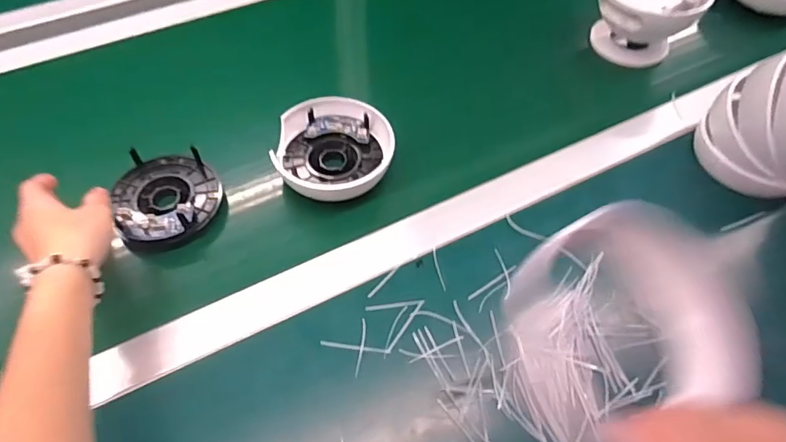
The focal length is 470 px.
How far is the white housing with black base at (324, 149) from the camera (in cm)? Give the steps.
Opposite edges: (270, 151), (395, 151)
Actual size ≈ 12.3 cm
Size in pixels = 395 − 270 = 125 px
Distance = focal length × actual size ÷ size in pixels = 470 × 12.3 ÷ 125 = 46.2 cm
